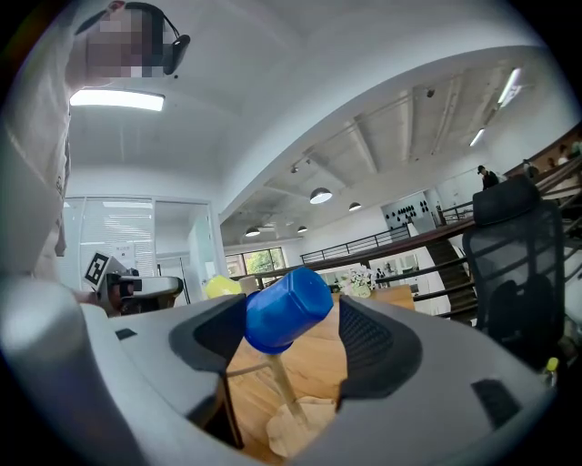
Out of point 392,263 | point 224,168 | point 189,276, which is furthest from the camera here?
point 392,263

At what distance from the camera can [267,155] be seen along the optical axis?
1.468 meters

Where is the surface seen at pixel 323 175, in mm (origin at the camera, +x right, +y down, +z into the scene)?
(1124, -2038, 4759)

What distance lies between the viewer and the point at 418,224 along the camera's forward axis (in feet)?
17.519

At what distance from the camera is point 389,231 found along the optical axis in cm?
550.6

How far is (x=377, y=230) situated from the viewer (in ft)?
18.578

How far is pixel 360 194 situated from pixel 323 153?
10.907 feet

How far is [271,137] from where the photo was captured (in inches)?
56.66

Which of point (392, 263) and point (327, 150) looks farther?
point (392, 263)

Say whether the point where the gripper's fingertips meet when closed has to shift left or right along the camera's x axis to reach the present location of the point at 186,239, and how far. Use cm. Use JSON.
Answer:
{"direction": "left", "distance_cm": 169.7}

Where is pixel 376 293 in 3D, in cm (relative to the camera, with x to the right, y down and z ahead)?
(47.7, 36.0, 67.3)

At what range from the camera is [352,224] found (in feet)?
20.743

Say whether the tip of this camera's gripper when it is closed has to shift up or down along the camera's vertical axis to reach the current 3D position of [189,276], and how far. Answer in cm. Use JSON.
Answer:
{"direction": "down", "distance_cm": 66.8}

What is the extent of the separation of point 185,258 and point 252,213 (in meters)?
4.215

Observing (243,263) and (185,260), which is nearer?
(185,260)

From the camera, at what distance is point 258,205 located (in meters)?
5.842

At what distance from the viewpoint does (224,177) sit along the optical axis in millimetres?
2292

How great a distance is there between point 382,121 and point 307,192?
3.769 meters

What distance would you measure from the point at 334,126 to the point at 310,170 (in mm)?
3379

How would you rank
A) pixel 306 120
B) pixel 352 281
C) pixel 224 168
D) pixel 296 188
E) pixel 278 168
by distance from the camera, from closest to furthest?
pixel 352 281 → pixel 306 120 → pixel 278 168 → pixel 224 168 → pixel 296 188

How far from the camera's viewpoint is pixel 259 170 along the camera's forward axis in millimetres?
1559

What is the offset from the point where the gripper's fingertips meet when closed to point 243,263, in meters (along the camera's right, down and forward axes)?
(-2.383, 1.536, 6.210)

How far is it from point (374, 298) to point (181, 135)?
135.54 inches

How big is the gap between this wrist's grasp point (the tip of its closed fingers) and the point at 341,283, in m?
0.726

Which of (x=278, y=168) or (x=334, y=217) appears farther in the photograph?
(x=334, y=217)

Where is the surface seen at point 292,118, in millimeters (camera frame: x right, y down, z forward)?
(-3, -1196, 1224)

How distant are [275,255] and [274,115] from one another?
6753 mm
